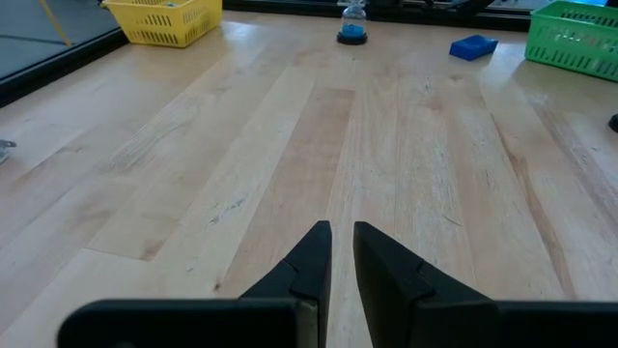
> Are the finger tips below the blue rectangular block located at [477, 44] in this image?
Yes.
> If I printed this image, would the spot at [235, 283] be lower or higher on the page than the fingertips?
In the image, the spot at [235, 283] appears lower than the fingertips.
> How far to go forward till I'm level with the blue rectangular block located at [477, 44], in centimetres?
Close to 36.6cm.
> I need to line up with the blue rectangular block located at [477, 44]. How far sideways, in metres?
It's 0.216m right.
